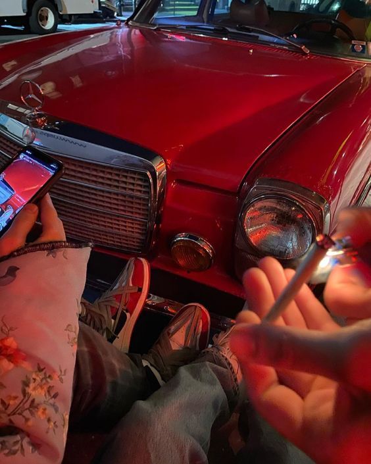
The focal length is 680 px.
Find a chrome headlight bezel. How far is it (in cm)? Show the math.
Position in the image: (281, 193)
Edges: (235, 246), (314, 191)
Size in the image = sqrt((314 - 235)**2 + (246 - 191)**2) = 96 px
True size ~ 20.8 cm
Distance = focal length * true size / size in the image = 680 * 20.8 / 96 = 147.3 cm
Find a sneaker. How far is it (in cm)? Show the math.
Position in the image: (120, 304)
Edges: (103, 334), (145, 259)
Size in the image = sqrt((145 - 103)**2 + (334 - 259)**2) = 86 px
True size ~ 21.8 cm
Distance = focal length * true size / size in the image = 680 * 21.8 / 86 = 172.4 cm
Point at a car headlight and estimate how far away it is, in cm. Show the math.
Position in the image: (277, 222)
Edges: (234, 254), (320, 195)
Size in the image = sqrt((320 - 234)**2 + (254 - 195)**2) = 104 px
True size ~ 23.0 cm
Distance = focal length * true size / size in the image = 680 * 23.0 / 104 = 150.4 cm
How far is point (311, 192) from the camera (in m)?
1.461
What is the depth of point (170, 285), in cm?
172.6
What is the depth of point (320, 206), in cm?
145.1
